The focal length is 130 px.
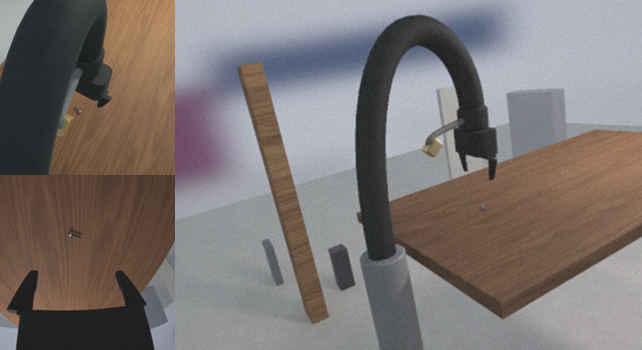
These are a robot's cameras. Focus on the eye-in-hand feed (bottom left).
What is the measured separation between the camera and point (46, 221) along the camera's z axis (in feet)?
0.593

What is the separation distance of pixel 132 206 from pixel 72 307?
1.191ft

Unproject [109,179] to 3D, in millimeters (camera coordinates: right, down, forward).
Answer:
(37, -116, 152)

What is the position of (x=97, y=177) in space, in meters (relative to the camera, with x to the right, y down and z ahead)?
(0.020, -0.116, 0.147)

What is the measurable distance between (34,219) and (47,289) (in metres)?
0.205

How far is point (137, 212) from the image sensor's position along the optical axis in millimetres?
202

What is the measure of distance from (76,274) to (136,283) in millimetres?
210

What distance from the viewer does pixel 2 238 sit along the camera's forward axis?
180 millimetres

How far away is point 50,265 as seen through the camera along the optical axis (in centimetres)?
25.4

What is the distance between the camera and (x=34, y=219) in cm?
17.2

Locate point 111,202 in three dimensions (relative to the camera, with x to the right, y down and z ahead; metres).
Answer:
(0.042, -0.091, 0.181)

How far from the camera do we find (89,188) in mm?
157

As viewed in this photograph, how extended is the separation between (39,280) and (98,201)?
21.7 cm

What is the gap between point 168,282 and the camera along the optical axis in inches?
67.64

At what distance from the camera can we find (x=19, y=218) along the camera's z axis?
0.165 metres

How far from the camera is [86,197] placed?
0.167 m
